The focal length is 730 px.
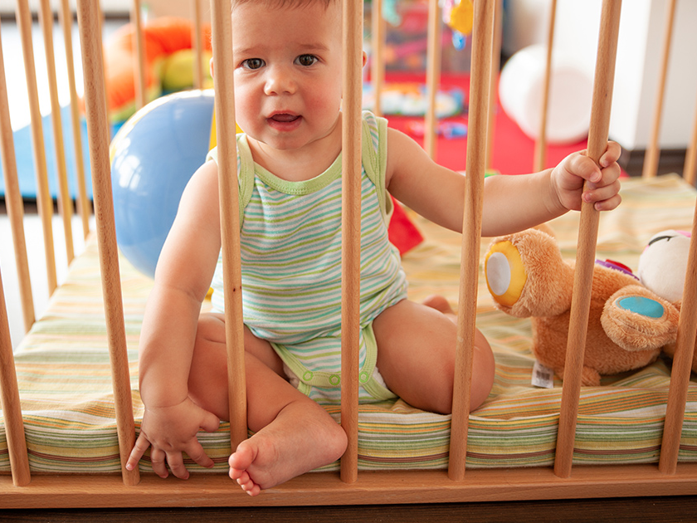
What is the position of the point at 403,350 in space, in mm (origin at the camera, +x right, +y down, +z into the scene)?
(63, 102, 844)

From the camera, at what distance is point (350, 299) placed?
68 cm

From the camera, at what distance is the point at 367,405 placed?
860mm

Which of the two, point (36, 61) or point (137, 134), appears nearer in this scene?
point (137, 134)

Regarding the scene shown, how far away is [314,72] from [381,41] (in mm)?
757

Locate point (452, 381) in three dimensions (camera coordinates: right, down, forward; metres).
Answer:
(0.12, 0.13, 0.82)

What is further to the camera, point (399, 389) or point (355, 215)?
point (399, 389)

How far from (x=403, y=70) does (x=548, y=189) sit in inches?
120

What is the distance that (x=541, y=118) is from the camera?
1.44m

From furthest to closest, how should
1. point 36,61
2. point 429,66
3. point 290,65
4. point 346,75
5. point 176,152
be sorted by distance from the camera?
point 36,61 > point 429,66 > point 176,152 > point 290,65 > point 346,75

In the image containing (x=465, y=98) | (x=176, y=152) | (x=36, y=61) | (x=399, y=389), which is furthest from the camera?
(x=36, y=61)

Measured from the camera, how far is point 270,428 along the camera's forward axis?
73cm

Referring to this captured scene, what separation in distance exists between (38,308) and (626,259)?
3.48 ft

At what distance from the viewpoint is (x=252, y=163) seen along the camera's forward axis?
2.61 feet

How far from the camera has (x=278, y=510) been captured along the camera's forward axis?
0.79 metres

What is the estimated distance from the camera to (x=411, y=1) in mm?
3700

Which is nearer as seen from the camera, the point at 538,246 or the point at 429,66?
the point at 538,246

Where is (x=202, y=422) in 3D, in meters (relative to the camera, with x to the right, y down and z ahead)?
(-0.15, 0.16, 0.74)

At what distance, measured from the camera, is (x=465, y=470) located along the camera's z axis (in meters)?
0.81

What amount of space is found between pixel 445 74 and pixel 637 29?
1488 millimetres

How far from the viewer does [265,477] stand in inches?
27.7

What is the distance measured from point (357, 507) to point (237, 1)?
538 mm

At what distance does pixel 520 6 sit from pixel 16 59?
275 cm
